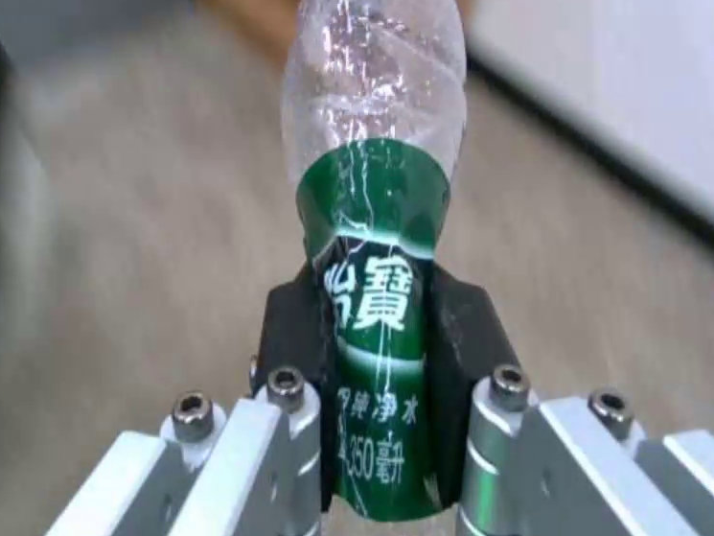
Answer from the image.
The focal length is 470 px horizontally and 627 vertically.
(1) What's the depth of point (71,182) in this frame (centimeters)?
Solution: 58.4
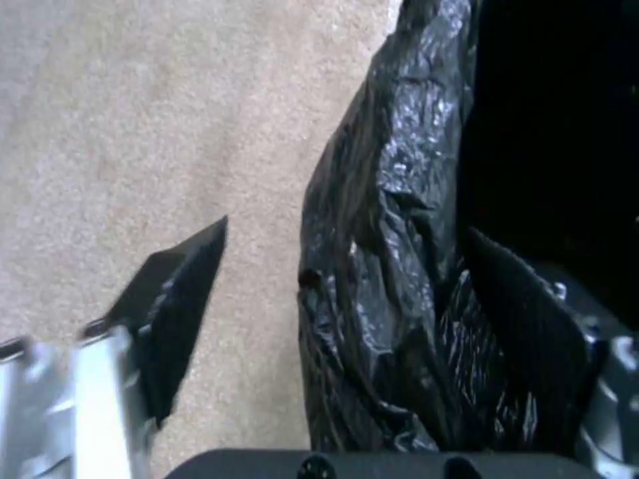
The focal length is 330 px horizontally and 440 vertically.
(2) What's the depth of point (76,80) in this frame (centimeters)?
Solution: 34.2
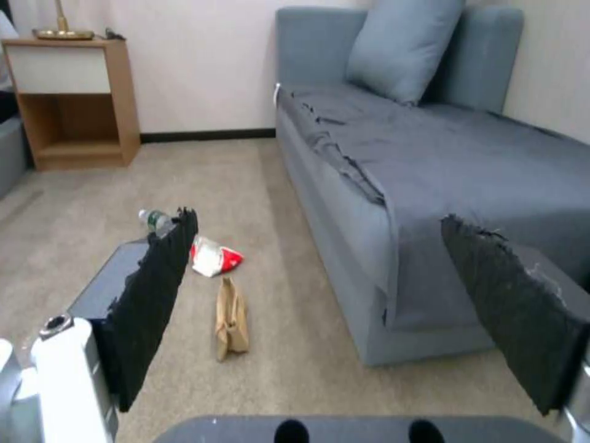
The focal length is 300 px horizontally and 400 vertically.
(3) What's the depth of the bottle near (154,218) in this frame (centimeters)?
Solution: 101.8
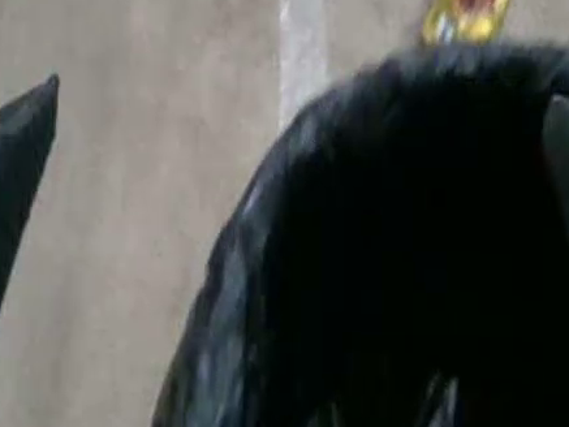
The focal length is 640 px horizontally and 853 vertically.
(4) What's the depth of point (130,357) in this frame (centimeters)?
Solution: 48.1
